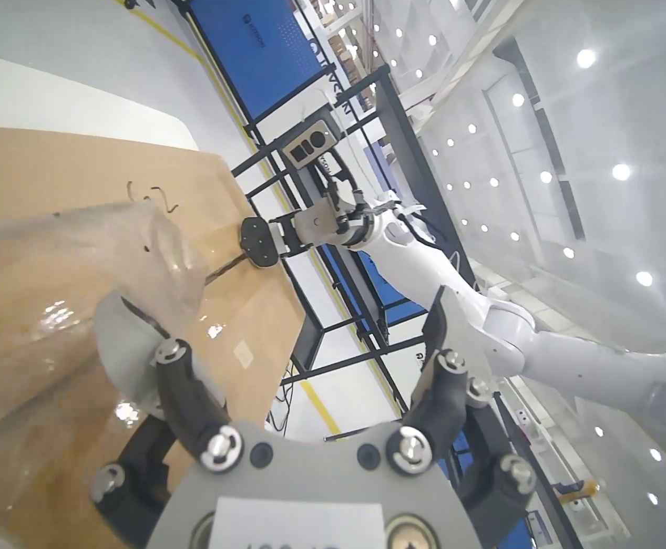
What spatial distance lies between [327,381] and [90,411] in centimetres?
215.8

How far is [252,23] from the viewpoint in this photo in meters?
2.360

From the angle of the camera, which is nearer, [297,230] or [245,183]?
[297,230]

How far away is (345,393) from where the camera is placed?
2.288 metres

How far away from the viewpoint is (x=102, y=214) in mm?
131

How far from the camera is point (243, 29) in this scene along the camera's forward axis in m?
2.392

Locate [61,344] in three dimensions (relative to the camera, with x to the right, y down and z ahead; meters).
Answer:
(-0.113, 0.029, 0.091)

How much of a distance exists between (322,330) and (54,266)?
1.258 meters

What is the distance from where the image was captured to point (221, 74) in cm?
266.4

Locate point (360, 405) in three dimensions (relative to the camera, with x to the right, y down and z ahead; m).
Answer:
(0.268, 1.286, 2.443)

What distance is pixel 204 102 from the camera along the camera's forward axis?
2110mm

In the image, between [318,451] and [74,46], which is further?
[74,46]

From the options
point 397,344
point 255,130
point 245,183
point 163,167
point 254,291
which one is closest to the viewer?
point 163,167

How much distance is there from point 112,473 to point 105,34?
2.308m

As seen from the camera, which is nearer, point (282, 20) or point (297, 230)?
point (297, 230)

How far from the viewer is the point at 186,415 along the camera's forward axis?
6.7 centimetres

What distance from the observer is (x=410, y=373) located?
11.387 ft

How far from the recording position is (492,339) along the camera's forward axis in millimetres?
416

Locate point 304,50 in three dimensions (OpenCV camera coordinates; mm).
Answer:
(-279, -2212, 2401)

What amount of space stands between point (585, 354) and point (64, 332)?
1.884ft

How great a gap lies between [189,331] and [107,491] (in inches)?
4.41

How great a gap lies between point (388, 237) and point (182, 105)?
2.201 m

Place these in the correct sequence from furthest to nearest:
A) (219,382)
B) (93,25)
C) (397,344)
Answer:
(93,25) > (397,344) > (219,382)
